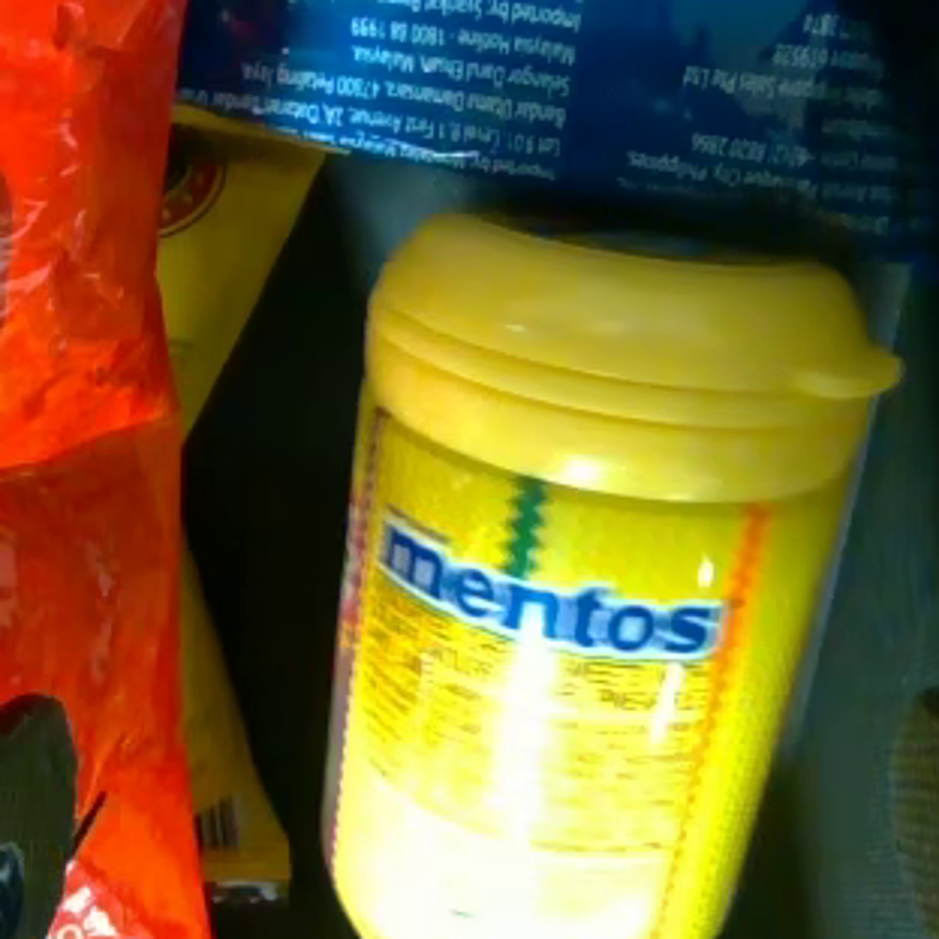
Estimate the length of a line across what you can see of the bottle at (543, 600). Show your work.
Physical span ≈ 5.0 cm
Opposite edges: (345, 577), (808, 631)
Span in the image = √((808 - 345)² + (631 - 577)²) = 466 px
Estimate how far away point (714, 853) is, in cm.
10.9
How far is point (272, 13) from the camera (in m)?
0.10
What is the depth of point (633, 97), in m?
0.10
